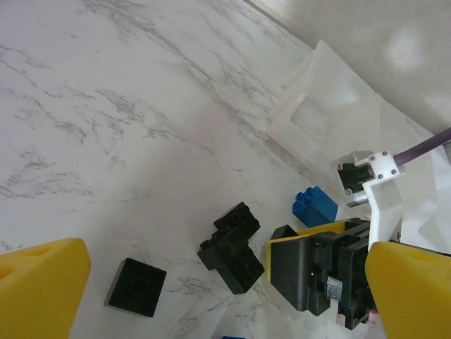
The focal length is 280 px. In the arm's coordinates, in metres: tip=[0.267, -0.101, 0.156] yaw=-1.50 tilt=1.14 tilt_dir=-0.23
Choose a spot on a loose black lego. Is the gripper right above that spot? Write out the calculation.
Loose black lego: pixel (136, 286)
Going straight down, the gripper lands at: (129, 289)
Offset right in the picture ~ 0.005 m
Offset up in the picture ~ 0.003 m
Picture right, in the arm's axes = (cos(yaw), sin(yaw)) = (cos(-1.50), sin(-1.50)) = (0.071, -0.997)
Picture up, in the arm's axes = (-sin(yaw), cos(yaw)) = (0.997, 0.071)
Move = offset right * picture right + offset up * picture up = 0.005 * (0.071, -0.997) + 0.003 * (0.997, 0.071) = (0.003, -0.005) m
Goal = tip + move = (0.267, -0.101) + (0.003, -0.005) = (0.270, -0.106) m
Distance to move = sqrt(0.003**2 + (-0.005)**2) = 0.006 m
Lined up (within 0.02 m)? 0.006 < 0.02, so yes
